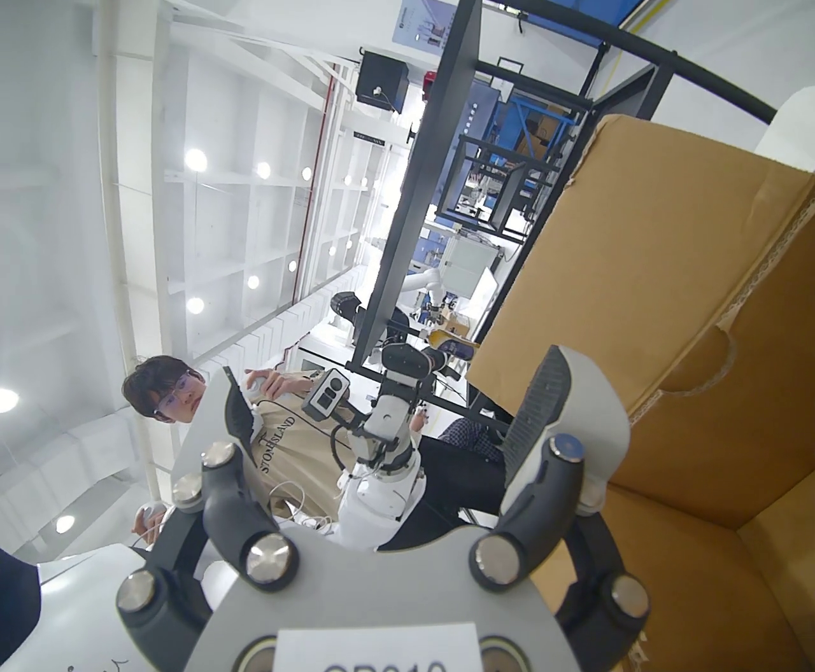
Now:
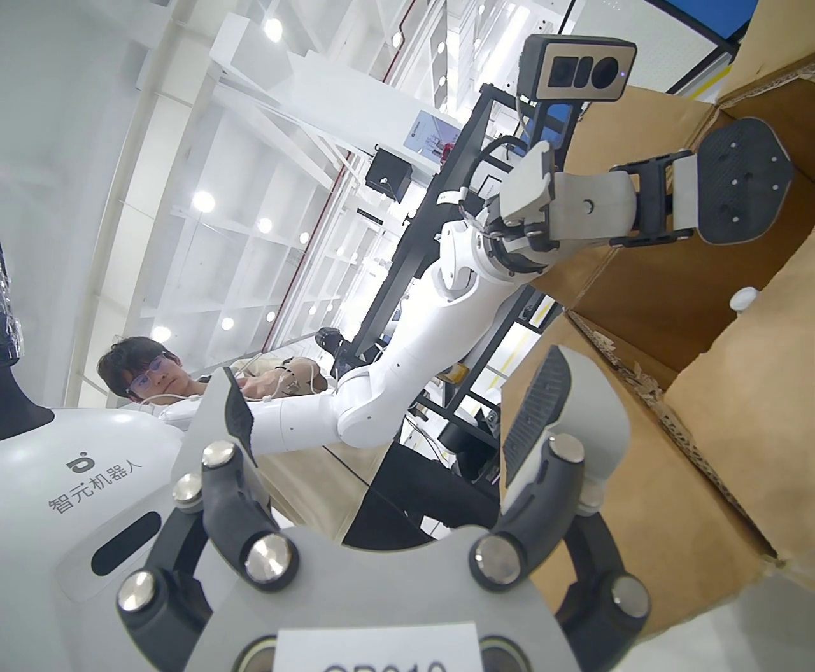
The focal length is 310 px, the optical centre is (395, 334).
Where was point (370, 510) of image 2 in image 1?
hidden
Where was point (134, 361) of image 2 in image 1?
[160, 381]
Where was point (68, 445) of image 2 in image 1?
[57, 652]
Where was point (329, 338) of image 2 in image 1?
[344, 304]
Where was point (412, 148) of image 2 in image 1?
[404, 42]
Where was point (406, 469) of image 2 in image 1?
[439, 464]
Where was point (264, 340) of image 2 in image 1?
[292, 291]
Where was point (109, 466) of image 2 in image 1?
[99, 665]
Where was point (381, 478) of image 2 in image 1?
hidden
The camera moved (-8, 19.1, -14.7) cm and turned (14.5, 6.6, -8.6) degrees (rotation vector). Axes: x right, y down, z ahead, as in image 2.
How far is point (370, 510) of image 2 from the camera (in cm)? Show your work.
Same point in image 1: hidden, so can't triangulate
Depth ≈ 84.0 cm
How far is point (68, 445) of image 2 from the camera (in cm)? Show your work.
Same point in image 1: (57, 652)
Lens distortion: too large to triangulate
Depth ≈ 27.1 cm
